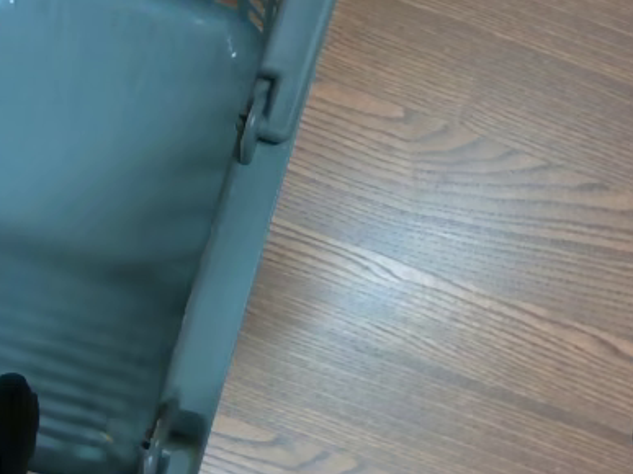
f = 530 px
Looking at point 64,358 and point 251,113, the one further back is point 64,358.
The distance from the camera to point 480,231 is 0.440 m.
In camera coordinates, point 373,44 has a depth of 0.440 m.
